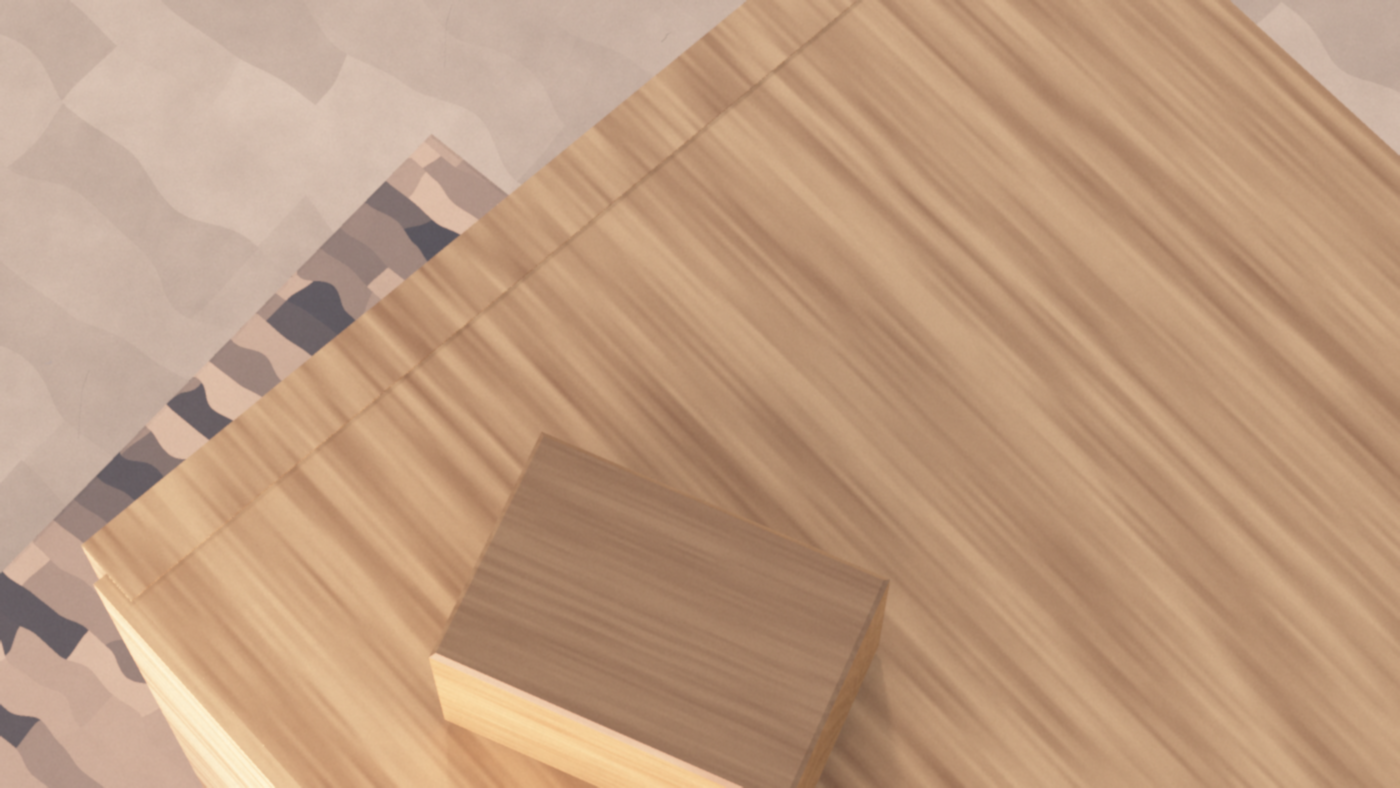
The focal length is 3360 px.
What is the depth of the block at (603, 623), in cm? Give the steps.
Actual span ≈ 8.0 cm
Edges: (473, 568), (842, 724)
Span in the image = √((842 − 473)² + (724 − 568)²) = 401 px
Depth = focal length × actual span / span in the image = 3360 × 8.0 / 401 = 67.0 cm
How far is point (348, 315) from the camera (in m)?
1.364
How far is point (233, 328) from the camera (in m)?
2.214
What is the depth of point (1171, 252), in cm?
73.5
